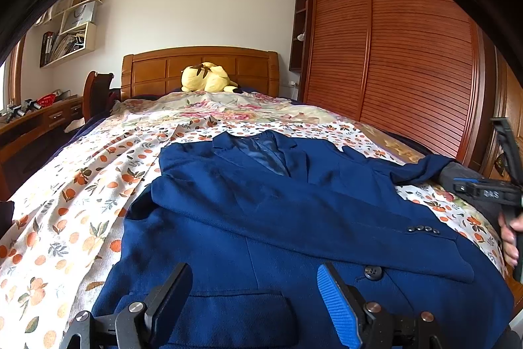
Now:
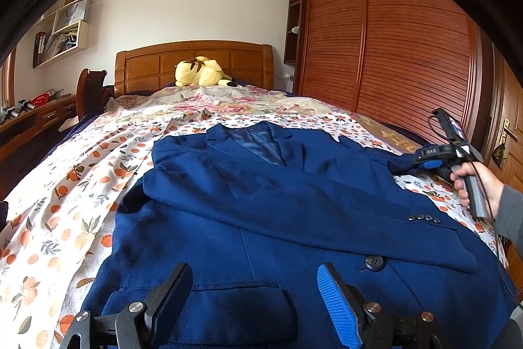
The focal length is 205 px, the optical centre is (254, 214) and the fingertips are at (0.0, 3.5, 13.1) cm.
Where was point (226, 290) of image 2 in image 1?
[232, 296]
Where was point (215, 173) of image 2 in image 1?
[221, 182]
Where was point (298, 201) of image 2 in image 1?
[301, 212]
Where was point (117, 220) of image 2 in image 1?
[126, 226]
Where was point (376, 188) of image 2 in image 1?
[377, 199]
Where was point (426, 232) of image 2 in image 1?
[426, 242]
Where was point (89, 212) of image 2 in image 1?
[98, 217]
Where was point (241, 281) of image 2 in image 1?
[246, 288]
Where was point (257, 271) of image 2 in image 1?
[261, 279]
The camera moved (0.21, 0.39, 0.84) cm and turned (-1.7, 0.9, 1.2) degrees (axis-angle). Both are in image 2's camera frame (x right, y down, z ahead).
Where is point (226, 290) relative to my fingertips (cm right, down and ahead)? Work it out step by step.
In image 1: (232, 296)
Lens distortion: small
With the camera's turn undone = (232, 296) rotated by (1.7, -0.9, -1.2) degrees = (231, 290)
Disparity in x = 231 − 226 = 5 px, too small to triangulate
Estimated depth ≈ 13.0 cm
Right of the camera ≈ -1.9 cm
Down from the camera ≈ 5.1 cm
Offset = (right, down, depth) − fingertips = (-1.9, 5.1, 13.0) − (0.0, 3.5, 13.1) = (-1.9, 1.6, -0.1) cm
Between the fingers? maybe
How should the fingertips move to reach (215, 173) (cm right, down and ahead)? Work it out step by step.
In image 1: (221, 182)
Lens distortion: small
With the camera's turn undone = (221, 182) rotated by (1.7, -0.9, -1.2) degrees = (217, 176)
Disparity in y = 176 − 173 = 3 px, too small to triangulate
Estimated depth ≈ 26.2 cm
Right of the camera ≈ -5.2 cm
Down from the camera ≈ -5.4 cm
Offset = (right, down, depth) − fingertips = (-5.2, -5.4, 26.2) − (0.0, 3.5, 13.1) = (-5.2, -8.9, 13.1) cm
Between the fingers? no
